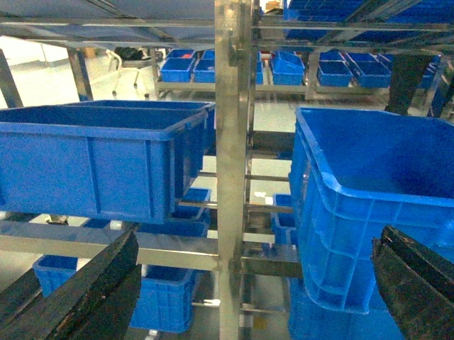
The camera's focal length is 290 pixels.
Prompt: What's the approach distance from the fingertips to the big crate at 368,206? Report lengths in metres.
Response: 0.153 m

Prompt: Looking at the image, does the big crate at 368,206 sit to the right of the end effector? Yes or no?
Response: yes

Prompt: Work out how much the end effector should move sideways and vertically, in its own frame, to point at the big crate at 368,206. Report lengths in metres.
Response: 0.124 m right, 0.100 m down

